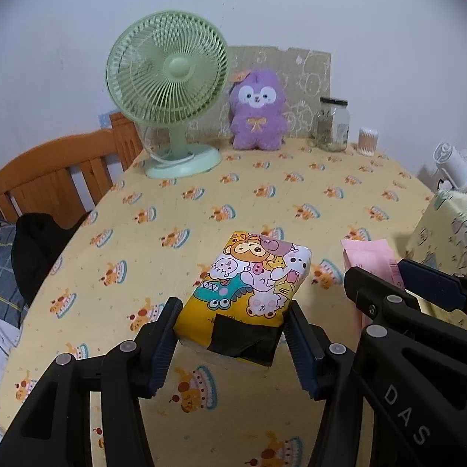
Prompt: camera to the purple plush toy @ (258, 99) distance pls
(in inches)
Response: 17.9 inches

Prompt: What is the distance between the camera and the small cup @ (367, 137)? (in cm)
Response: 46.9 centimeters

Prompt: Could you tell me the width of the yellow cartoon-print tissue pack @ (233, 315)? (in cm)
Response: 4.4 centimeters

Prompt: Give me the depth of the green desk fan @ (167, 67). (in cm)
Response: 25.6 centimeters

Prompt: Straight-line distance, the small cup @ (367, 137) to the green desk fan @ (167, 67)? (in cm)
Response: 49.7 centimeters

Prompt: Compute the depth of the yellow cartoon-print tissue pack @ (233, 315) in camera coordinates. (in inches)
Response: 3.9 inches

